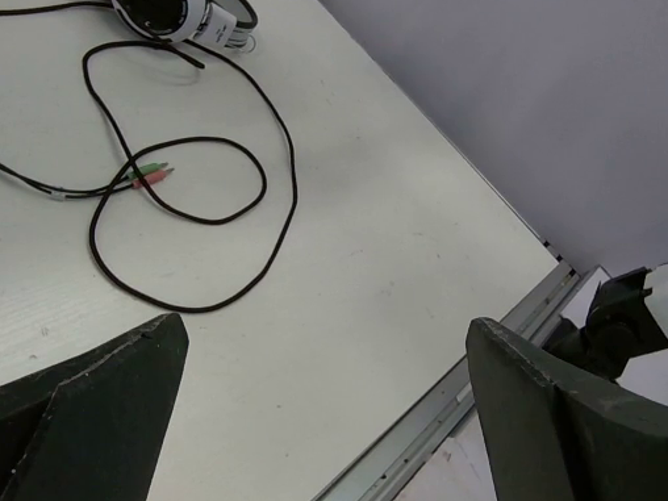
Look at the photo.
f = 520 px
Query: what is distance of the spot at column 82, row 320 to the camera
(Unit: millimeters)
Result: 368
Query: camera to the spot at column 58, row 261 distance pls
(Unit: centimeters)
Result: 38.6
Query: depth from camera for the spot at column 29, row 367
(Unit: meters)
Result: 0.332
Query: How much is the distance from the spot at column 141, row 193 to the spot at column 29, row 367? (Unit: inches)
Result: 7.2
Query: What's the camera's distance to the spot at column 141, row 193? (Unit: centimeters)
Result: 46.2
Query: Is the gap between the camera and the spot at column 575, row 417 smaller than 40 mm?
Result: No.
